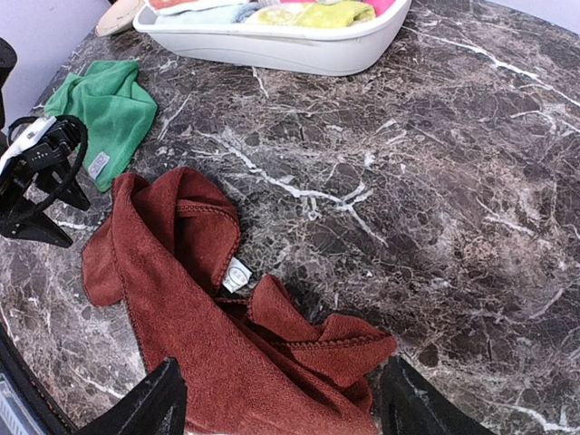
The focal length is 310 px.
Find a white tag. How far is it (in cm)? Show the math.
Location: (238, 274)
Opposite edges: (230, 292), (242, 264)
Apparent span = sqrt((242 - 230)^2 + (292 - 264)^2) = 30 px
True span ≈ 2.5 cm
Depth = focal length * true span / apparent span = 310 * 2.5 / 30 = 25.8 cm
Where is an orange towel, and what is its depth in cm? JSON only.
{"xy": [265, 372], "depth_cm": 17.2}
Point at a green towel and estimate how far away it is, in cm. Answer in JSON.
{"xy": [115, 109], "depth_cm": 35.3}
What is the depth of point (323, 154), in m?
0.27
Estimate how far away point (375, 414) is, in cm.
18.8
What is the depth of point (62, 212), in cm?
34.6
